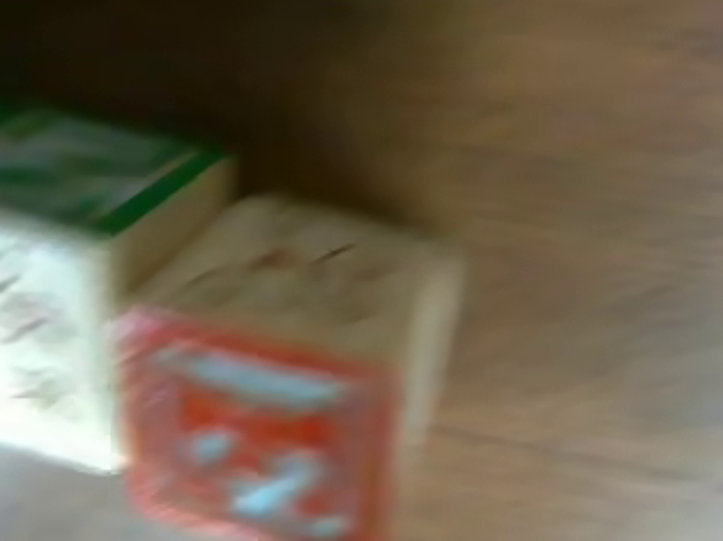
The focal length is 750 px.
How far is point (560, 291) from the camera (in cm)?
9.6
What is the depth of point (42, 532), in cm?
15.0
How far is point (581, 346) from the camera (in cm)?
9.9
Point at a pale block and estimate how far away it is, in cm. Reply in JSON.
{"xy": [284, 332], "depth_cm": 7.5}
